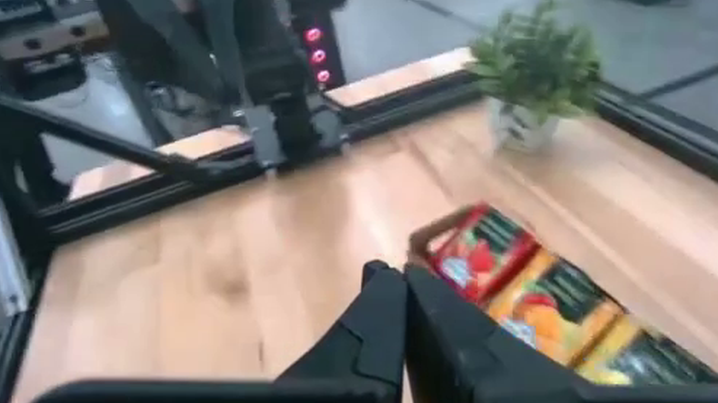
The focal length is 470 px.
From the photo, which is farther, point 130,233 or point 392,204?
point 130,233

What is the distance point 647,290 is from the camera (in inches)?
15.56

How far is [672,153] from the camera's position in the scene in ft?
1.71

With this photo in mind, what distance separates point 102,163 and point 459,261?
0.64 m

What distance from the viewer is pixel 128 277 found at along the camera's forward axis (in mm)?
536

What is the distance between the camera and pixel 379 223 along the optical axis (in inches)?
20.83

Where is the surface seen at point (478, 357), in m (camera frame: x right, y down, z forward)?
(0.016, 0.021, 0.064)

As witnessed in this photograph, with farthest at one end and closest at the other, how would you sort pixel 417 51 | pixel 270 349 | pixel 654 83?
pixel 417 51 > pixel 654 83 > pixel 270 349

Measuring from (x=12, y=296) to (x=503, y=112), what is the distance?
591 mm

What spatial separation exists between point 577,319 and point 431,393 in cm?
26.5

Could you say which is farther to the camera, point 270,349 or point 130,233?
point 130,233

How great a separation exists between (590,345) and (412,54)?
296.2 cm

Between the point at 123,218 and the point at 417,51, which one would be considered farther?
the point at 417,51

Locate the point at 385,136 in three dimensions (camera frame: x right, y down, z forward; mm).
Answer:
(38, -93, 675)

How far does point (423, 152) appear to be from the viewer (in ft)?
2.06

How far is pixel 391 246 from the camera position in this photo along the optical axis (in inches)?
19.52

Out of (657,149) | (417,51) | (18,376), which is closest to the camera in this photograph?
(18,376)

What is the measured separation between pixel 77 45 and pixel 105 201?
1.557 ft

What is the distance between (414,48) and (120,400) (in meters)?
3.27

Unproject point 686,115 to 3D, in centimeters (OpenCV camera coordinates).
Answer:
(140.2, -36.7, 200.6)

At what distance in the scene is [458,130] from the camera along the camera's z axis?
65.3cm

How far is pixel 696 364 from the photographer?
255 mm

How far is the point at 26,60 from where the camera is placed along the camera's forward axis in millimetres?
225
